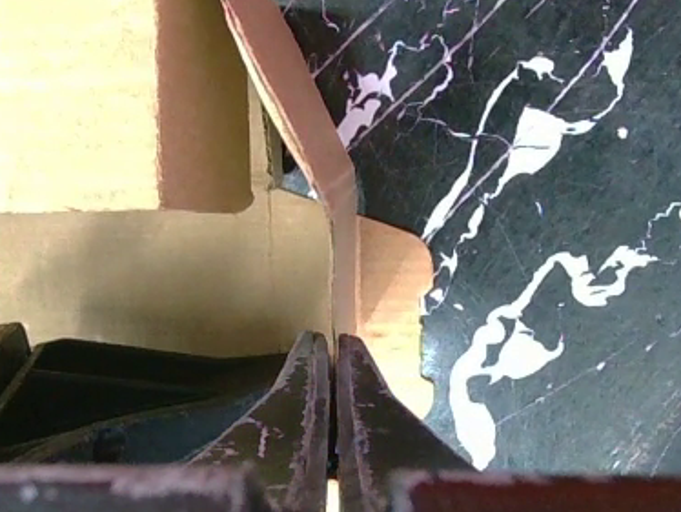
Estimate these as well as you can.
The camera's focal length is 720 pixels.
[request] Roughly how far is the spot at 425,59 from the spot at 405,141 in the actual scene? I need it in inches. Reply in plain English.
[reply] In the real scene, the spot at 425,59 and the spot at 405,141 are separated by 0.9 inches, point to point.
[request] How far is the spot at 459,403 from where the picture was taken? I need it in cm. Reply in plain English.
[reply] The camera is separated from the spot at 459,403 by 21.5 centimeters.
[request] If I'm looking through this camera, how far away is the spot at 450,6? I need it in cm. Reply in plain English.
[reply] The spot at 450,6 lies at roughly 19.3 centimeters from the camera.
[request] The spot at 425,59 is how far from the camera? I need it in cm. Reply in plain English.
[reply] The spot at 425,59 has a depth from the camera of 19.7 centimeters.
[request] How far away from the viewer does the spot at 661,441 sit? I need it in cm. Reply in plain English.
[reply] From where the picture was taken, the spot at 661,441 is about 20.5 centimeters away.
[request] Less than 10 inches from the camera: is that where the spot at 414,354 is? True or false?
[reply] true
